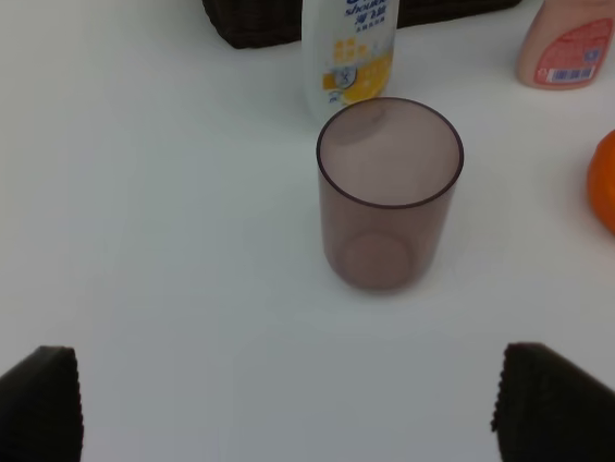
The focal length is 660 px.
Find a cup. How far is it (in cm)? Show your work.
Pixel: (388, 192)
Edge pixels: (389, 97), (389, 291)
Apparent span = 291 - 97 = 194 px
Physical span ≈ 11.0 cm
Depth = focal length × physical span / apparent span = 660 × 11.0 / 194 = 37.4 cm
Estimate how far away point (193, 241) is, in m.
0.42
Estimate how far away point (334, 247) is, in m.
0.37
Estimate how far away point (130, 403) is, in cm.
35.8
